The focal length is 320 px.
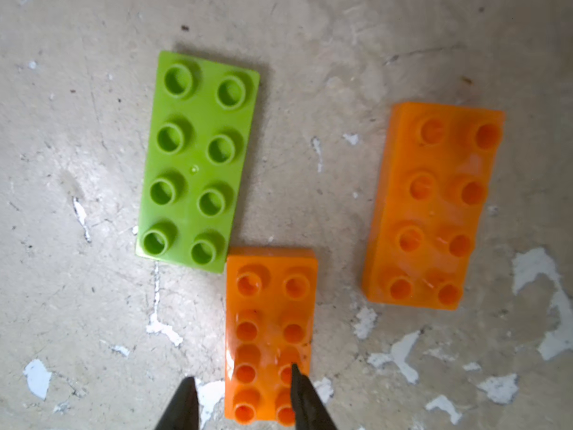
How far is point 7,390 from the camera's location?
0.12 metres

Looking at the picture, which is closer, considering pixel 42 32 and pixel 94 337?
pixel 42 32

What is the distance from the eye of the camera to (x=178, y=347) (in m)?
0.12

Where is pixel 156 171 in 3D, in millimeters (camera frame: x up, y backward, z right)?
(13, -99, -43)

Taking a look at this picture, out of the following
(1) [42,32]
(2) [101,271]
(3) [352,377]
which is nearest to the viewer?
(1) [42,32]

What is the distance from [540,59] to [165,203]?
0.13 m

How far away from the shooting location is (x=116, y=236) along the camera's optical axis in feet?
0.37

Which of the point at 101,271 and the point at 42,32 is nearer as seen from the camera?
the point at 42,32

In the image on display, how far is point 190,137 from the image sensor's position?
0.321 feet

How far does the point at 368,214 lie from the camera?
121 millimetres

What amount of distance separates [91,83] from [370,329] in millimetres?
133

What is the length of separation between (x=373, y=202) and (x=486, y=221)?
4.1 centimetres

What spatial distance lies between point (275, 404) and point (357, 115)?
0.336ft

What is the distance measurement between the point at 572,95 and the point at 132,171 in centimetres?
15.0

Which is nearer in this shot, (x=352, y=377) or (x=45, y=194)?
(x=45, y=194)

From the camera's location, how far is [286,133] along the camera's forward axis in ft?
0.36

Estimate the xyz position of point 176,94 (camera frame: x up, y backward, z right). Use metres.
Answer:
(0.033, -0.091, -0.033)

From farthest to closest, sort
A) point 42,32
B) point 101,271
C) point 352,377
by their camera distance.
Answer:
point 352,377 → point 101,271 → point 42,32

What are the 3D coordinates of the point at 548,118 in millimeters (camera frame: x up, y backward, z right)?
(30, -120, 86)

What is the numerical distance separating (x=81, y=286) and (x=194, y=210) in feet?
0.19

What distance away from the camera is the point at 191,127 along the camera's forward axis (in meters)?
0.10

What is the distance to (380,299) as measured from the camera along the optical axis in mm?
118

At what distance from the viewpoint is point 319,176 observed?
0.379 ft
